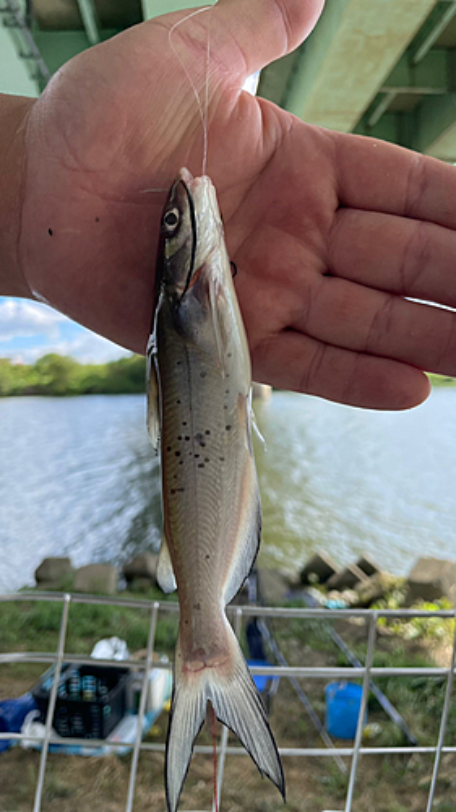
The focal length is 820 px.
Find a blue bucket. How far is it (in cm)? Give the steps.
Position in the image: (343, 708)
Endpoints: (343, 682), (343, 738)
Size in the image = 738 - 682 = 56 px
True size ≈ 27.8 cm
Distance = focal length * true size / size in the image = 820 * 27.8 / 56 = 407.1 cm
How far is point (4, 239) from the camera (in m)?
1.619
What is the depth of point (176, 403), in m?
1.352
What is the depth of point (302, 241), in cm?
157.0
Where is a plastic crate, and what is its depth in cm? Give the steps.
Position in the image: (85, 700)
Endpoints: (39, 707), (125, 694)
Size in the image = sqrt((125 - 39)^2 + (707 - 694)^2) = 87 px
True size ≈ 36.0 cm
Distance = focal length * true size / size in the image = 820 * 36.0 / 87 = 339.3 cm
